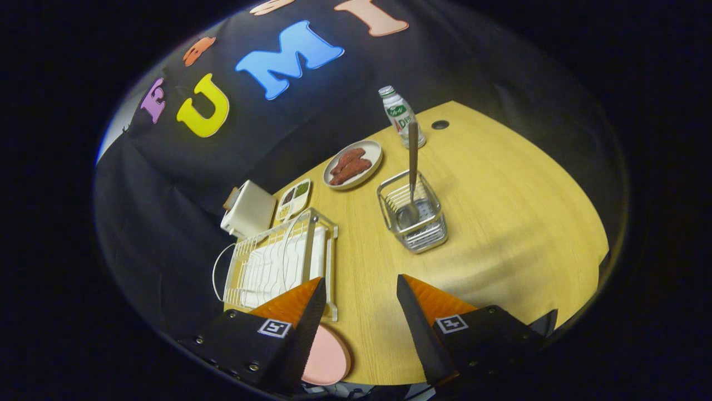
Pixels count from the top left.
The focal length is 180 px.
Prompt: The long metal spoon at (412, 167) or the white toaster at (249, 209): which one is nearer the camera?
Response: The long metal spoon

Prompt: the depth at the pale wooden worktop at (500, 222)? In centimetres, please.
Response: 22.8 centimetres

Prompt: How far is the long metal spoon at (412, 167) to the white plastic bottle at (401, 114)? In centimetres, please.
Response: 20.5 centimetres

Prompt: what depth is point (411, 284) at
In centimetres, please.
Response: 12.1 centimetres

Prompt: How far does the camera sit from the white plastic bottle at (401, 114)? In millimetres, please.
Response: 361 millimetres

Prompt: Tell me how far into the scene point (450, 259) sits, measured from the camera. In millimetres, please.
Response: 241 millimetres

